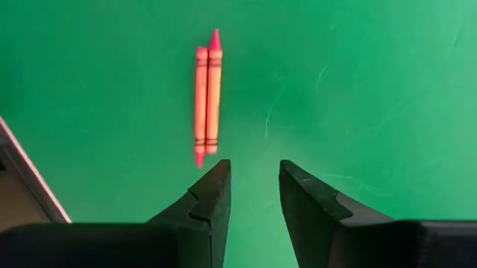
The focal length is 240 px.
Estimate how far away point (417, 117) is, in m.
0.184
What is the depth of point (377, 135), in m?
0.188
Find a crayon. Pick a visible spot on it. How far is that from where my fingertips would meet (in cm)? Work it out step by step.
Where the fingertips would meet: pixel (260, 173), depth ≈ 10.9 cm
Crayon: pixel (216, 53), depth ≈ 17.3 cm
Ahead = object depth − fingertip depth = 17.3 − 10.9 = 6.4 cm
Right of the fingertips ≈ -2.5 cm
Down from the fingertips ≈ -7.5 cm
Straight-line distance = √(ahead² + right² + down²) = √(6.4² + (-2.5)² + (-7.5)²) = 10.2 cm
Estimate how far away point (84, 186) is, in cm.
21.0
